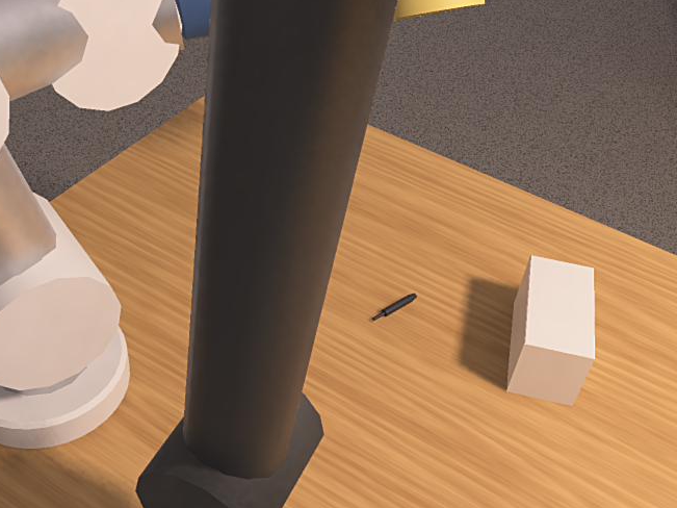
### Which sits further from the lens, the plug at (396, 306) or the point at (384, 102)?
The point at (384, 102).

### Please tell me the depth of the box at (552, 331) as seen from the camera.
Approximately 70.9 cm.

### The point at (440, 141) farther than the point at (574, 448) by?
Approximately 140.5 cm.

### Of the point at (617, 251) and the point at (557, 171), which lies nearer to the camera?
The point at (617, 251).

